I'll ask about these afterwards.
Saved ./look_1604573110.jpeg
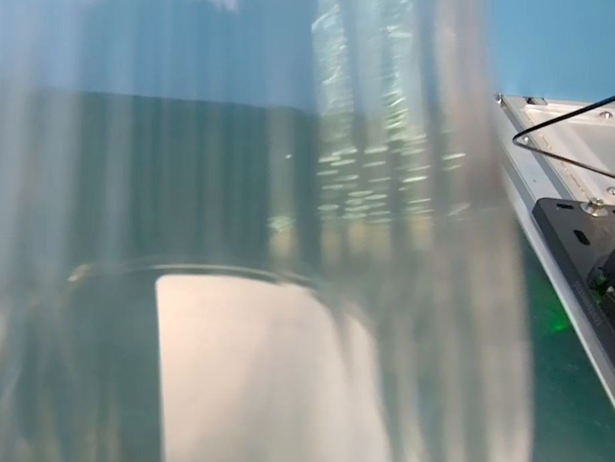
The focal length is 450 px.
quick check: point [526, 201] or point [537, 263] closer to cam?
In this photo, of point [526, 201] and point [537, 263], the one closer to the camera is point [537, 263].
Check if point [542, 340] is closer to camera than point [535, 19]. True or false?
true
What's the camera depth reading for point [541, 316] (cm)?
Point [541, 316] appears at a camera distance of 29cm.
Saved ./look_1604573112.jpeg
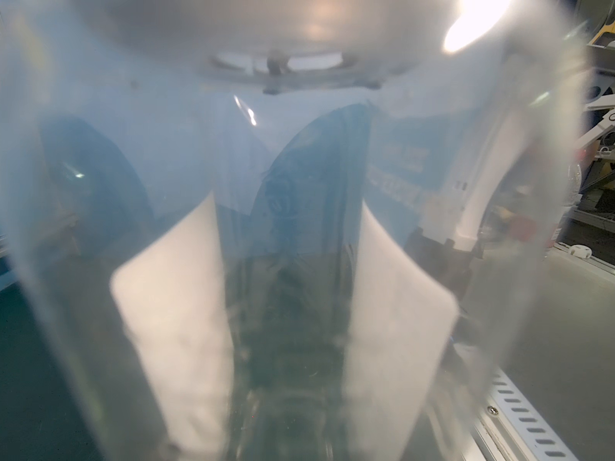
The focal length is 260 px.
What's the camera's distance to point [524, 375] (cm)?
Point [524, 375] lies at roughly 34cm from the camera.
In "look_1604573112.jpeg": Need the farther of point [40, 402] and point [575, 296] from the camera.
Of point [40, 402] and point [575, 296], the more remote from the camera is point [575, 296].
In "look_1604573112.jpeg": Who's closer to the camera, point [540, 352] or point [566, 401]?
Of point [540, 352] and point [566, 401], the camera is closer to point [566, 401].
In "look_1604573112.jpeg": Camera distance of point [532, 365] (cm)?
The z-distance from the camera to point [532, 365] is 36cm.
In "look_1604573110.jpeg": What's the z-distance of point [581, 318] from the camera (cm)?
Looking through the camera, point [581, 318] is about 30cm away.
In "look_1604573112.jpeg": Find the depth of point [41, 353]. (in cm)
The image puts point [41, 353] at a depth of 30cm.
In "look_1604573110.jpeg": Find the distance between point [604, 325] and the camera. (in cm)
The range from the camera to point [604, 325] is 28cm.
